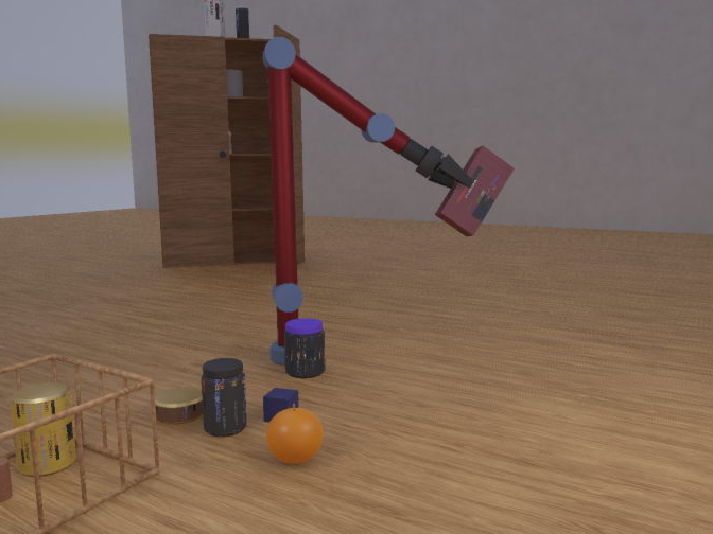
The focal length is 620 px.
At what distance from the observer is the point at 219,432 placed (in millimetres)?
950

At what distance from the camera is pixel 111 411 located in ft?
3.48

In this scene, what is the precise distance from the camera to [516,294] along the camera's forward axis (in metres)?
1.98

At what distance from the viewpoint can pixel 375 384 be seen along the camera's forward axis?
3.872ft

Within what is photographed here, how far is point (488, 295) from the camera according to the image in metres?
1.97

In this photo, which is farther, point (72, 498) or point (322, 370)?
point (322, 370)

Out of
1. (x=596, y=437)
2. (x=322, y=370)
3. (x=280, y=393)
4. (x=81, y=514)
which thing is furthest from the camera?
(x=322, y=370)

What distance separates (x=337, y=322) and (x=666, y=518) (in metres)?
1.02

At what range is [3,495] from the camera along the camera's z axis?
0.78 m

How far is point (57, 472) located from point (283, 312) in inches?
21.43

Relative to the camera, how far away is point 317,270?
8.021ft

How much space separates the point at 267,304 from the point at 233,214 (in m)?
1.02

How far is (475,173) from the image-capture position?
1.33 m

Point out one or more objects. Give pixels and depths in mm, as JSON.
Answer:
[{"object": "box", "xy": [476, 197], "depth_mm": 1335}, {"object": "jar", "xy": [224, 396], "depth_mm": 941}]

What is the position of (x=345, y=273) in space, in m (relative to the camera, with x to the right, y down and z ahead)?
(-0.043, 0.026, 2.369)

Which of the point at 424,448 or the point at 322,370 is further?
the point at 322,370

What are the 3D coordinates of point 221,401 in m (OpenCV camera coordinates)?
(-0.205, 0.204, 0.941)

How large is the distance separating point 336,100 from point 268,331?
2.004 ft
